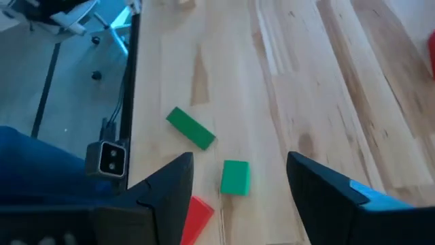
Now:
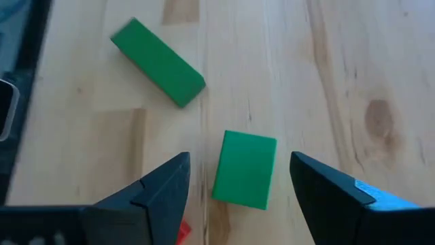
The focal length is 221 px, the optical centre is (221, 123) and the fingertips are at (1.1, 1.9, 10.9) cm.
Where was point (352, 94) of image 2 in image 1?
[291, 132]
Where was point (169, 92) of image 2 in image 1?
[197, 143]
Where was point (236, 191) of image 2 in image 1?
[231, 187]
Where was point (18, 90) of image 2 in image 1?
[125, 150]
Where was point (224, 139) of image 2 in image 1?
[224, 164]
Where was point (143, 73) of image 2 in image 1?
[183, 134]
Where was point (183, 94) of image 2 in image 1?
[204, 143]
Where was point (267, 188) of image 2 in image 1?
[245, 185]
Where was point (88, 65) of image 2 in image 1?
[156, 133]
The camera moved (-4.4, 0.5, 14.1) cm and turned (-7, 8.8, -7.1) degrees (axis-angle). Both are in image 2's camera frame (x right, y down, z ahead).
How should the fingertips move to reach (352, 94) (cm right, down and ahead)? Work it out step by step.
In image 1: (291, 132)
Lens distortion: small
Without the rotation = (291, 132) rotated by (7, -8.8, 7.1) degrees = (255, 111)
Disparity in x = 255 - 352 = -97 px
Pixels from centre = 255 - 221 = 34 px
Depth = (focal length × move right - pixels from centre × move ahead) / disparity = (221 × (-4.4) - 34 × 14.1) / (-97) = (-972.4 - 479.4) / (-97) = -1451.8 / (-97) = 15.0 cm
Right of the camera = (x - centre x) × depth / focal length = (352 - 221) × 15.0 / 221 = 8.9 cm
Down from the camera = (y - centre y) × depth / focal length = (94 - 123) × 15.0 / 221 = -2.0 cm
Offset = (right, down, depth) - fingertips = (8.9, -2.0, 15.0) - (1.1, 1.9, 10.9) = (7.8, -3.9, 4.1) cm
Between the fingers? no
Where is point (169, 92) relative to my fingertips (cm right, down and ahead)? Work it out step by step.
In image 1: (197, 143)
Lens distortion: small
Without the rotation = (197, 143) rotated by (7, -8.8, 7.1) degrees = (161, 111)
Disparity in y = 111 - 92 = 19 px
Pixels from centre = 111 - 123 = -12 px
Depth = (focal length × move down - pixels from centre × move ahead) / disparity = (221 × 0.5 - (-12) × 14.1) / 19 = (110.5 - (-169.2)) / 19 = 279.7 / 19 = 14.7 cm
Right of the camera = (x - centre x) × depth / focal length = (169 - 221) × 14.7 / 221 = -3.5 cm
Down from the camera = (y - centre y) × depth / focal length = (92 - 123) × 14.7 / 221 = -2.1 cm
Offset = (right, down, depth) - fingertips = (-3.5, -2.1, 14.7) - (1.1, 1.9, 10.9) = (-4.6, -4.0, 3.8) cm
Between the fingers? no
